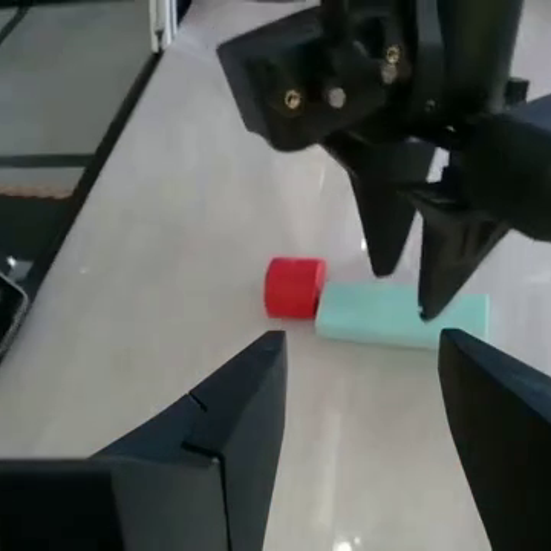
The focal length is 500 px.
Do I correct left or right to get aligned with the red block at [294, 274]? Left, no doubt.
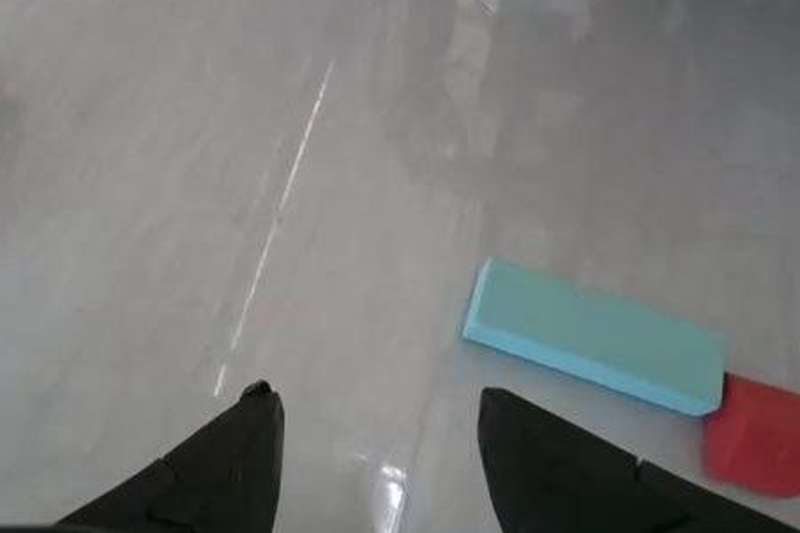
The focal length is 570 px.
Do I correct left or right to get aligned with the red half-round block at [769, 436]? Right, no doubt.
